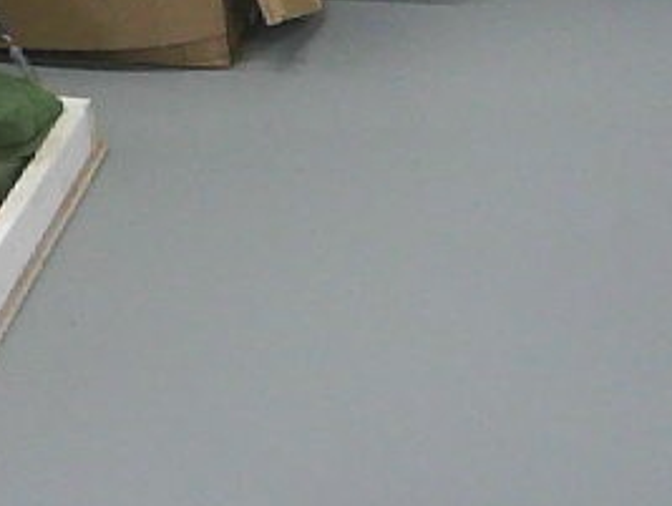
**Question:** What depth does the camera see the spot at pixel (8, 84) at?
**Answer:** 1.81m or so.

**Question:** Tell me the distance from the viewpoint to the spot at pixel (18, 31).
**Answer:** It's roughly 2.20m from the lens.

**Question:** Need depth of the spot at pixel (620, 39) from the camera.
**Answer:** The depth is 2.32m.

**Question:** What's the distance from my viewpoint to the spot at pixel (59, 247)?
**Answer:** That's 1.77m.

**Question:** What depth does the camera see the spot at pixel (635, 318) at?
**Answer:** About 1.62m from the camera.

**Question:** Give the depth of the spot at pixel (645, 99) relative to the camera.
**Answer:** Maybe 2.12m.

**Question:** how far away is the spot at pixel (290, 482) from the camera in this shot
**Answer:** That's 1.38m.

